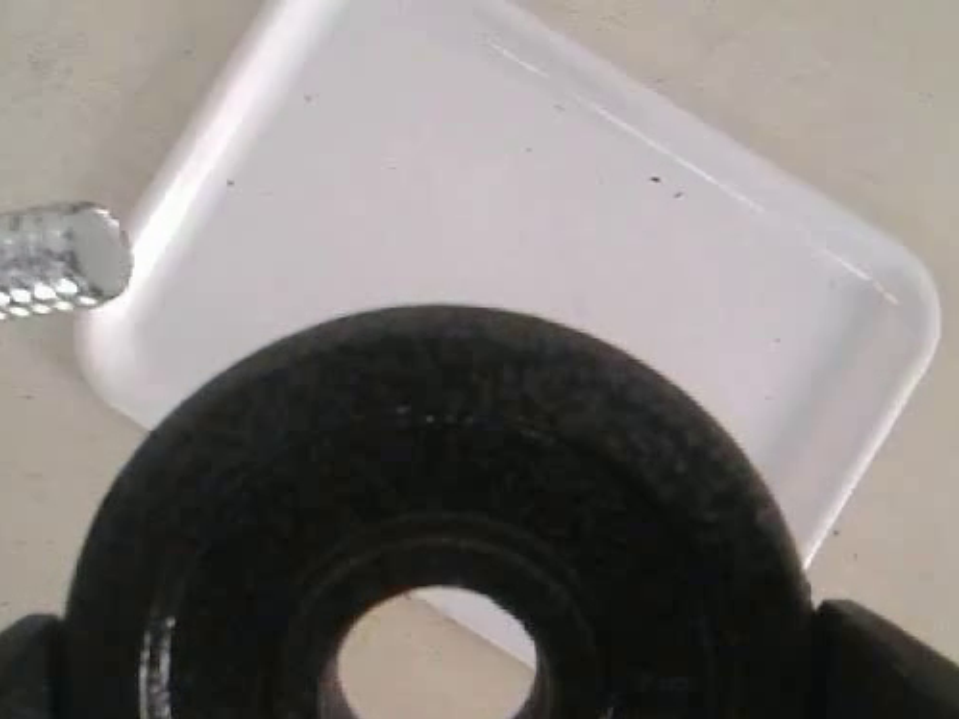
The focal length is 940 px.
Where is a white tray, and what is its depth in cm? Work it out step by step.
Pixel: (385, 152)
Endpoints: (157, 179), (937, 336)
Span in the image = √((937 - 157)² + (336 - 179)²) = 796 px
Actual span ≈ 28.1 cm
Depth = focal length × actual span / span in the image = 940 × 28.1 / 796 = 33.2 cm
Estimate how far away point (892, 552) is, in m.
0.340
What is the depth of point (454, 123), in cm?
34.3
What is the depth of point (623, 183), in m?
0.343
